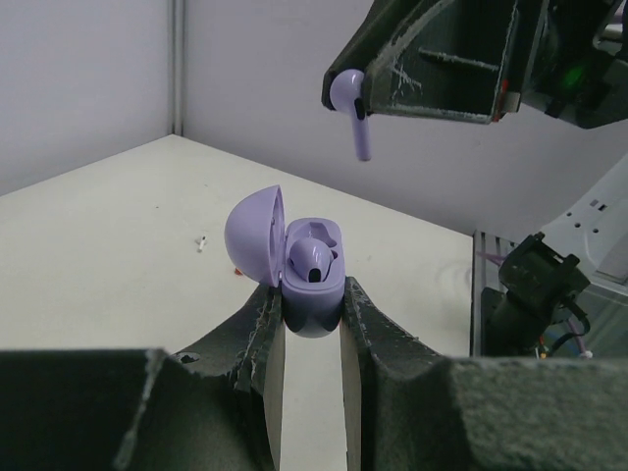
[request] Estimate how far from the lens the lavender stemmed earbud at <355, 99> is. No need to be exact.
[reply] approx. 14 centimeters
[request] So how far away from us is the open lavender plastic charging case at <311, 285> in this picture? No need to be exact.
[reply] approx. 12 centimeters
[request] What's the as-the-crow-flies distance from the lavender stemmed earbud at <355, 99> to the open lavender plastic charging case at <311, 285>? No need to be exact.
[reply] approx. 7 centimeters
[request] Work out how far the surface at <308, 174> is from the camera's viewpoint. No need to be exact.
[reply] approx. 87 centimeters
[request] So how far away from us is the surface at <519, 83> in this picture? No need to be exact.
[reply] approx. 18 centimeters
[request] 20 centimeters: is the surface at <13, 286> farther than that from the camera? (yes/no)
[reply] yes
